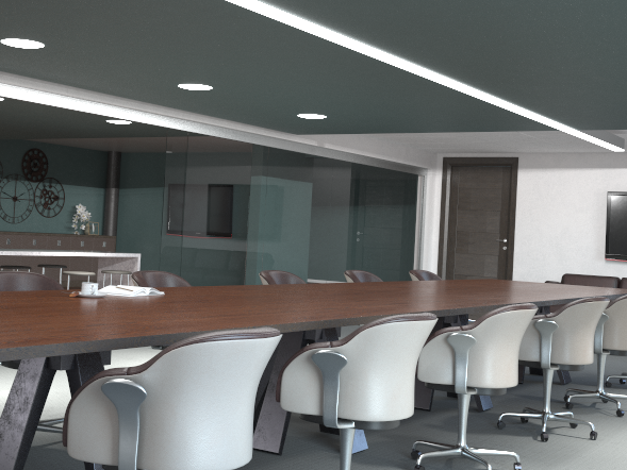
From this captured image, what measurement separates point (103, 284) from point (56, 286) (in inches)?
228

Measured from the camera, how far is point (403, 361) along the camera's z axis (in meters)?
3.20

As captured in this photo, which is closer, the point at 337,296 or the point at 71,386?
the point at 71,386

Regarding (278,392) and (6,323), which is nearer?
(6,323)

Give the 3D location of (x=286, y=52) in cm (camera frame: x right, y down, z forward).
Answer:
(-15, -103, 532)

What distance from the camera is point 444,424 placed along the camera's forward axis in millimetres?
5274

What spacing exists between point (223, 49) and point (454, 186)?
767 centimetres

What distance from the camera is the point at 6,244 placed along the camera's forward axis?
44.3ft

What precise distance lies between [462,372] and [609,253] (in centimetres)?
788

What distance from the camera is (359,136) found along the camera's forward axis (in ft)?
35.7

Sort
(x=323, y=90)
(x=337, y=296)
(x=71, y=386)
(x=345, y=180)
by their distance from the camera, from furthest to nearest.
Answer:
(x=345, y=180), (x=323, y=90), (x=337, y=296), (x=71, y=386)

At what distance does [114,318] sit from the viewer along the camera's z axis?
301 cm

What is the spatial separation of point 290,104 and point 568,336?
328cm

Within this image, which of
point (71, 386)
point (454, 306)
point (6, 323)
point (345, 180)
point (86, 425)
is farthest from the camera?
point (345, 180)

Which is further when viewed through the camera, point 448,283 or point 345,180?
point 345,180

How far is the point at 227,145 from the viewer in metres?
8.91

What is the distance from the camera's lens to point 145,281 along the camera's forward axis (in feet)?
16.4

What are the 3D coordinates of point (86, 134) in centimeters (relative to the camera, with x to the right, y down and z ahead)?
(-263, -117, 1083)

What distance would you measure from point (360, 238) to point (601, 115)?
441cm

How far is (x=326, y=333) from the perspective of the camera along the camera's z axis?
4.49 m

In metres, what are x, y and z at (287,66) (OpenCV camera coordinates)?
(-0.16, -1.03, 5.76)

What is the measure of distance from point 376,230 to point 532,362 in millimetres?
6428

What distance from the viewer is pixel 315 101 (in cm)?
721
